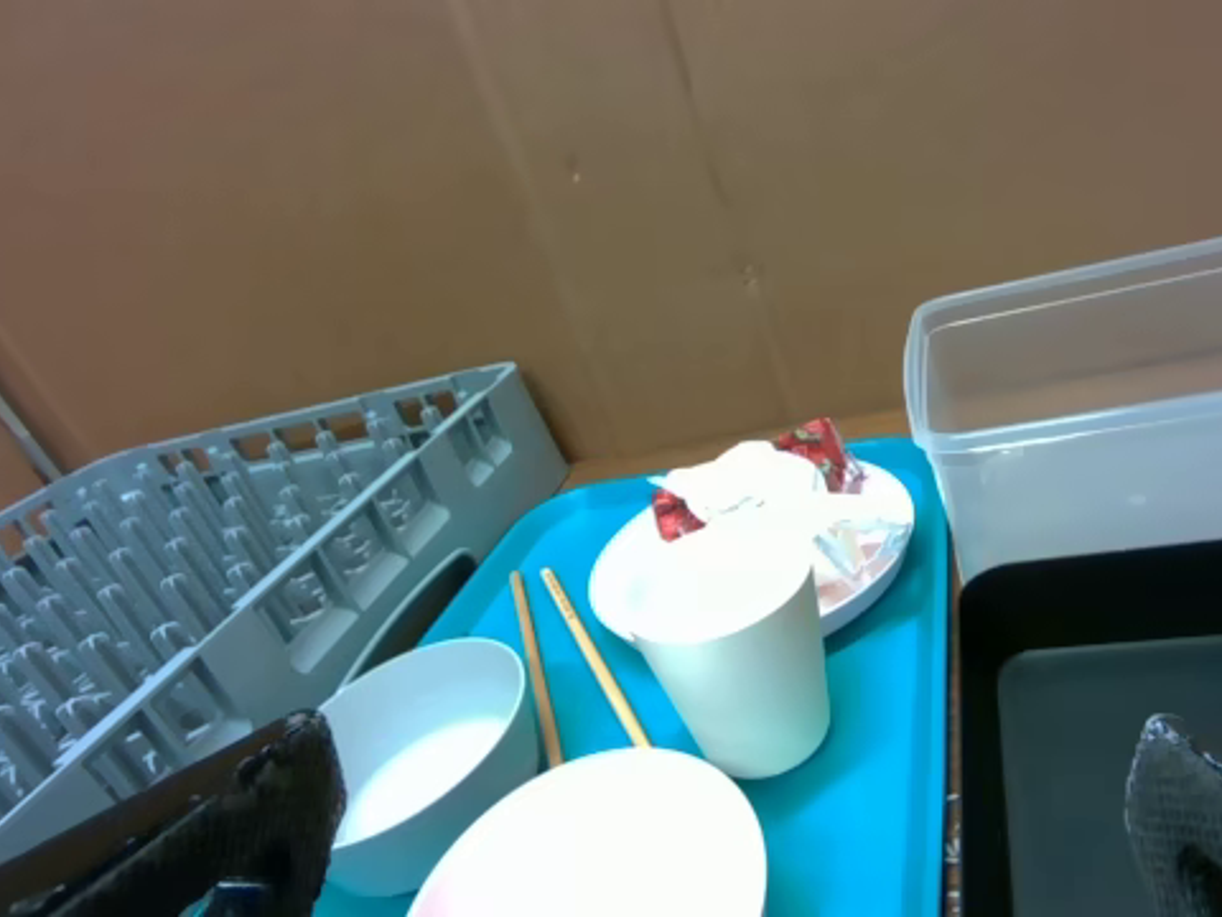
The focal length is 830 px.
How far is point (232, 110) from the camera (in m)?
0.629
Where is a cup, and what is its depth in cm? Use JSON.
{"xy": [729, 632], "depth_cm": 30.1}
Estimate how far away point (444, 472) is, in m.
0.548
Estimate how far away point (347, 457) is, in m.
0.732
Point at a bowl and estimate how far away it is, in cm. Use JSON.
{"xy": [622, 836], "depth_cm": 31.0}
